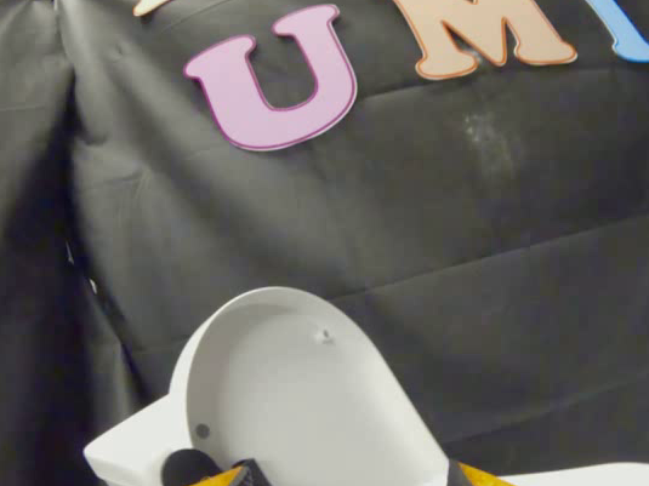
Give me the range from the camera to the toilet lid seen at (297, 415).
Approx. 0.359 meters.
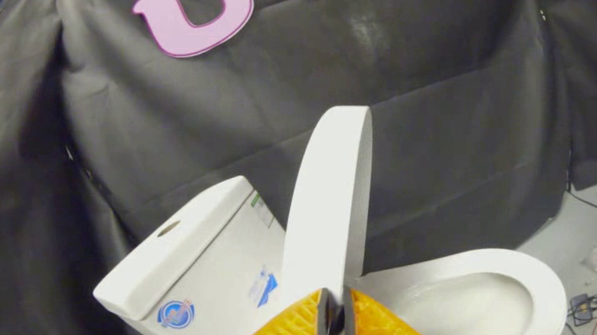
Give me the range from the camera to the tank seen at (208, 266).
Approx. 0.309 meters.
